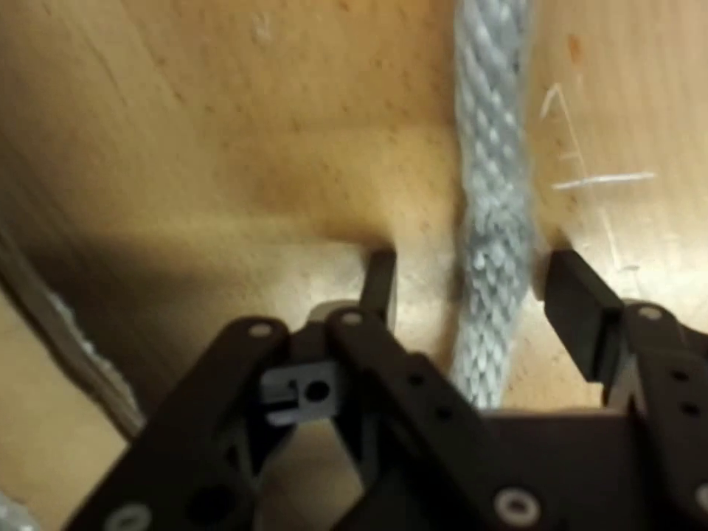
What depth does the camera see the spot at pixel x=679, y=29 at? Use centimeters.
In camera coordinates, the spot at pixel x=679, y=29 has a depth of 13.2 centimeters.
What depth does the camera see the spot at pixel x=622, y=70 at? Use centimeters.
In camera coordinates, the spot at pixel x=622, y=70 has a depth of 13.6 centimeters.
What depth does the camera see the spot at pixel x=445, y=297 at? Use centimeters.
In camera coordinates, the spot at pixel x=445, y=297 has a depth of 16.9 centimeters.
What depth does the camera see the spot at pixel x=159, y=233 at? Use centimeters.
In camera coordinates, the spot at pixel x=159, y=233 has a depth of 15.4 centimeters.
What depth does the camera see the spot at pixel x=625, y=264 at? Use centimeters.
In camera coordinates, the spot at pixel x=625, y=264 has a depth of 16.4 centimeters.
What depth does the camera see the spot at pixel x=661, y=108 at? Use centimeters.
In camera coordinates, the spot at pixel x=661, y=108 has a depth of 14.1 centimeters.
